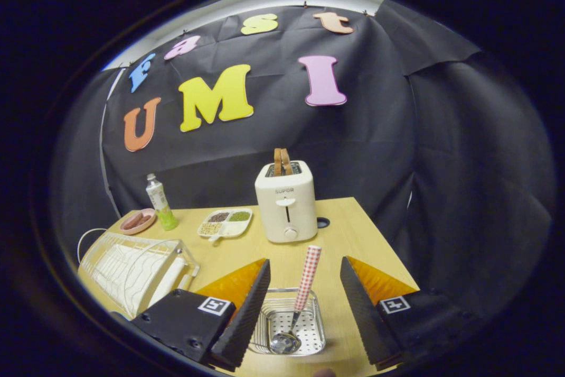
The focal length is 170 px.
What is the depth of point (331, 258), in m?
0.327
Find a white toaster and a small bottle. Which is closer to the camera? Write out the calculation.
White toaster: at (286, 193), depth ≈ 32.9 cm
Small bottle: at (161, 201), depth ≈ 40.1 cm
Comparison: 32.9 < 40.1
Answer: white toaster
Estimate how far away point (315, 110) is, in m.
0.594
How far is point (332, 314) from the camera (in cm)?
19.0
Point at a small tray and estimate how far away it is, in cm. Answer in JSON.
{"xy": [232, 228], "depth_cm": 42.5}
